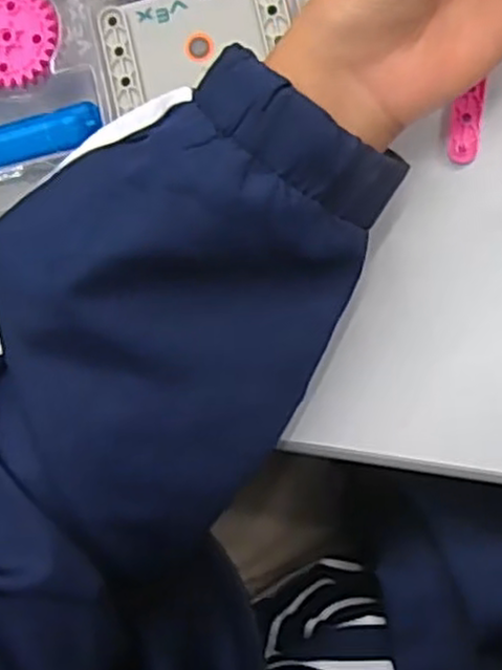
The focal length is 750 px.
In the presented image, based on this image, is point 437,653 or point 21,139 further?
point 437,653

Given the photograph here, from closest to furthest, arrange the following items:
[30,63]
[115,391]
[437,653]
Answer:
[115,391], [30,63], [437,653]

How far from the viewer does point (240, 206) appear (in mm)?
235

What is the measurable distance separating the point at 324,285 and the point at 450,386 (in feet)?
0.27

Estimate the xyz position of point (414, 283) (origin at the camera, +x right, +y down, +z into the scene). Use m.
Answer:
(0.069, -0.022, 0.310)

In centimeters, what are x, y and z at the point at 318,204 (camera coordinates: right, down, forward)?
(2.2, -4.4, 24.6)

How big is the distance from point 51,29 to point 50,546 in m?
0.20

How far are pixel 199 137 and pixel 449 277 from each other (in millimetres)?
126

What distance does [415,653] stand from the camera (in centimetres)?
35.6

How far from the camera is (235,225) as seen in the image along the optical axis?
0.781 ft

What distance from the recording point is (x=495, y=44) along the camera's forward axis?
244 millimetres

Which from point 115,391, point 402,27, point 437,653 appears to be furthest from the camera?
point 437,653

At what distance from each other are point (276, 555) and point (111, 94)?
11.92 inches

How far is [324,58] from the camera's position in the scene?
22.9cm

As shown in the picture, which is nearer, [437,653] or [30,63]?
[30,63]

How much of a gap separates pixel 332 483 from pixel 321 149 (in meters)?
0.31

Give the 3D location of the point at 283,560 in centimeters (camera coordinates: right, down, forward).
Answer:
(2.1, 13.5, 48.1)

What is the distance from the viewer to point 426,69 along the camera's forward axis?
0.24 m

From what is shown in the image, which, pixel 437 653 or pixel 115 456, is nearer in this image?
pixel 115 456

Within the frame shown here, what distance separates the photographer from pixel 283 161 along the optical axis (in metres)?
0.24

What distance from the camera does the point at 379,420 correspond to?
0.32m

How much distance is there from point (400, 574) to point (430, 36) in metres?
0.25

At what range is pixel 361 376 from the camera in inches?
12.46
